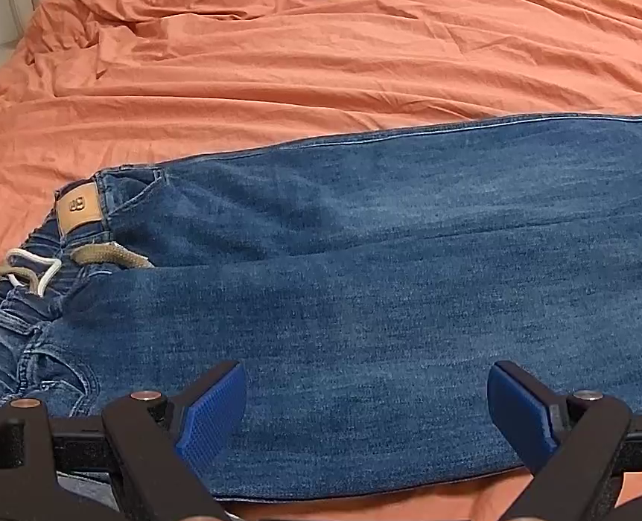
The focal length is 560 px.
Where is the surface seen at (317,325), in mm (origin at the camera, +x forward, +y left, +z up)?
(346, 2, -41)

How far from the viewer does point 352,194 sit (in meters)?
0.457

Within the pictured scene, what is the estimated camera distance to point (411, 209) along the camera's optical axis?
435mm

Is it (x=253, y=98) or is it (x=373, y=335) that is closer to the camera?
(x=373, y=335)

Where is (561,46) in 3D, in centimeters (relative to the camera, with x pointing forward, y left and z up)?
(66.0, -32.1, 28.9)

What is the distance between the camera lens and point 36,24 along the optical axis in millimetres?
1031

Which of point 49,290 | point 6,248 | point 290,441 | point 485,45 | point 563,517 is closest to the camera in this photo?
point 563,517

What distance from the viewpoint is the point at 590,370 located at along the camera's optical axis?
30.0 cm

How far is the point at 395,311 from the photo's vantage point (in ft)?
1.142

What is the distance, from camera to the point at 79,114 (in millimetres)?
639

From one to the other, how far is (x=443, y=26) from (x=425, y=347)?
1.996 feet

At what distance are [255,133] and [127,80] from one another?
315mm

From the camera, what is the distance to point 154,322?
0.349 meters

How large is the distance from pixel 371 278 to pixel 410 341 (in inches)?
2.15

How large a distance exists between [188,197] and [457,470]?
310 millimetres

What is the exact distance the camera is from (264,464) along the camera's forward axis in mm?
287

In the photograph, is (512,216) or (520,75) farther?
(520,75)

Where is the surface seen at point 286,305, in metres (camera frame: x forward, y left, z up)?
(0.358, 0.022, -0.029)

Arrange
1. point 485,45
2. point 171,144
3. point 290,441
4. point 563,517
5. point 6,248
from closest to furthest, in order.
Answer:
1. point 563,517
2. point 290,441
3. point 6,248
4. point 171,144
5. point 485,45

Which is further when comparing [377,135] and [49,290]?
[377,135]

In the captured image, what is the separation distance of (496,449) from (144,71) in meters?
0.703

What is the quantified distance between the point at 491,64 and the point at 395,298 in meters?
0.430

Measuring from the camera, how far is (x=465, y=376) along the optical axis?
0.313m
